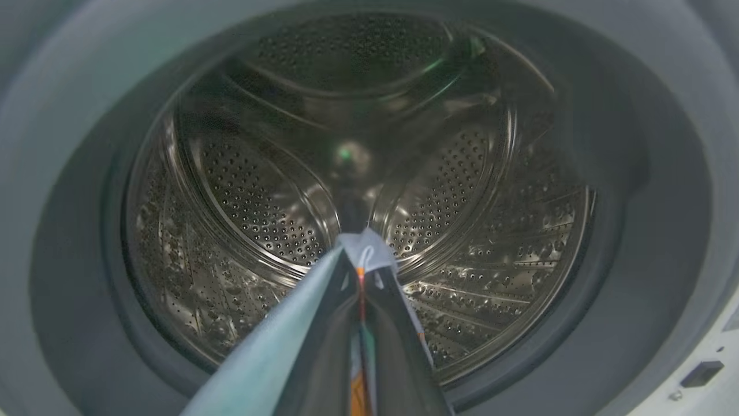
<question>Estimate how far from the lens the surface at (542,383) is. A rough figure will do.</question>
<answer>Around 0.19 metres.</answer>
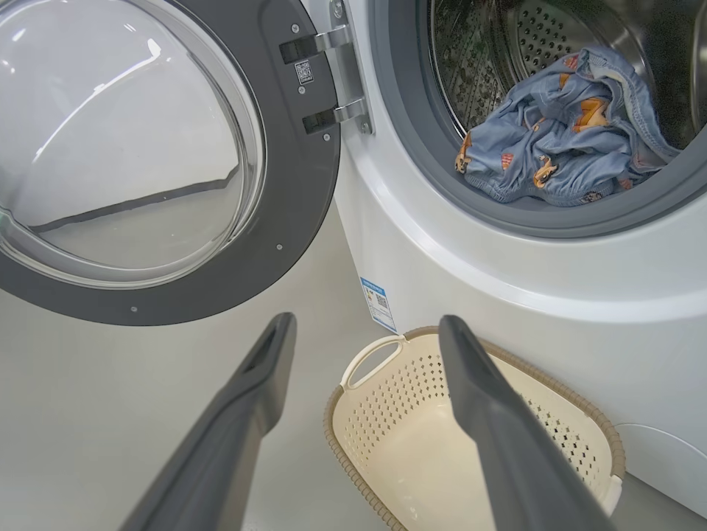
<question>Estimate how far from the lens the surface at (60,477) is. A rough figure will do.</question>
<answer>Around 0.54 metres.</answer>
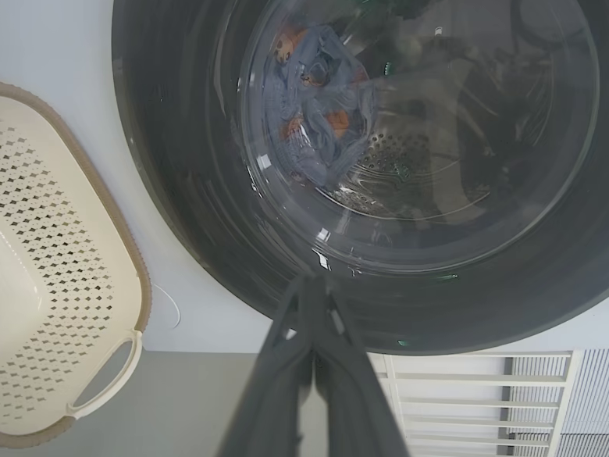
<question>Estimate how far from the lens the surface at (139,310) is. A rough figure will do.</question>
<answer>Around 0.44 metres.</answer>
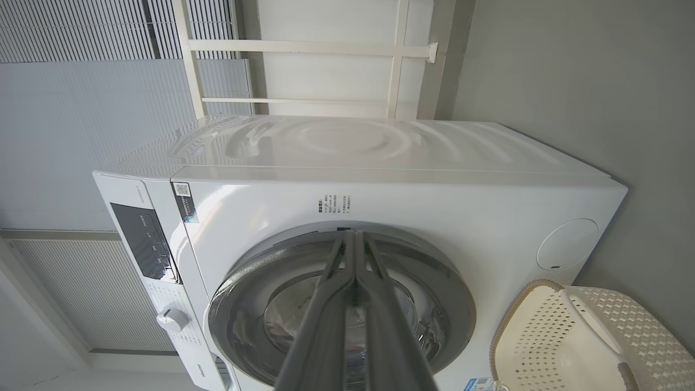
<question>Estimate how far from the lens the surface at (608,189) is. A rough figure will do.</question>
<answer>Around 0.33 metres.</answer>
